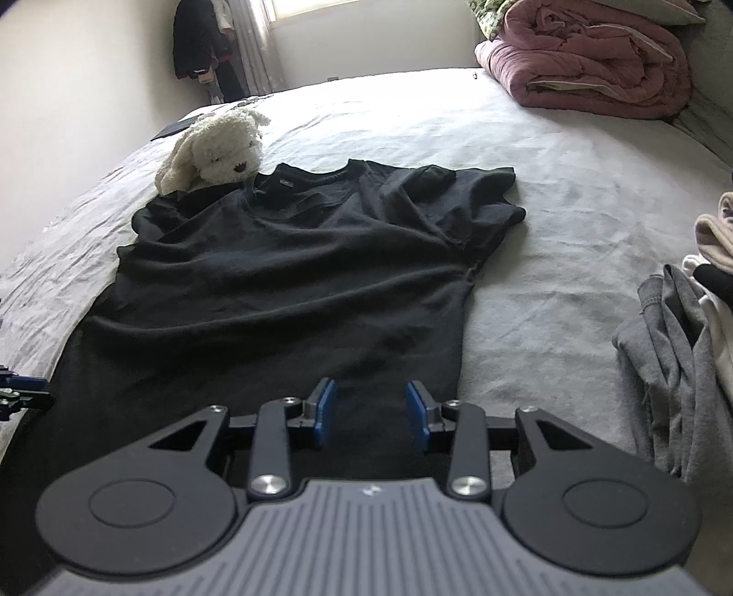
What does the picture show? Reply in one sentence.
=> A dark shirt is spread on a bed with a pale sheet, with a gripper in the foreground, a plush toy behind the shirt, and folded clothes and bedding around it.
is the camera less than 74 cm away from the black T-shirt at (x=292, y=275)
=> yes
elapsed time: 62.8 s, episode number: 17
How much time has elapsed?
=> 62.8 s
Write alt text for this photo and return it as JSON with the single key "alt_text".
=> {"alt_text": "A robot gripper in front of a black shirt laid out on a bed, with a soft toy and folded bedding behind it"}
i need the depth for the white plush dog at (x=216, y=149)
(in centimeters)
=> The distance from the camera to the white plush dog at (x=216, y=149) is 48.0 cm.
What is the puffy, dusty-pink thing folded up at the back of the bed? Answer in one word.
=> Quilt
